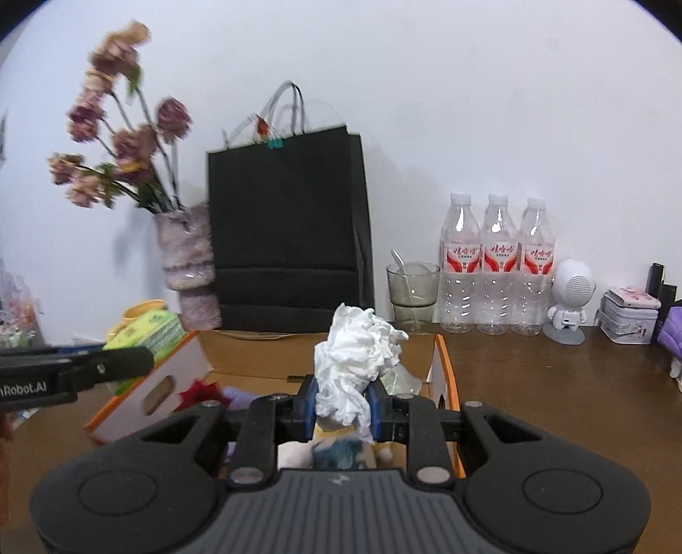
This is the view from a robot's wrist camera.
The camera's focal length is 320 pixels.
distance from camera to the crumpled tissue @ (356, 362)	5 inches
depth to the box @ (443, 362)	12 inches
the surface at (347, 180) camera range	15 inches
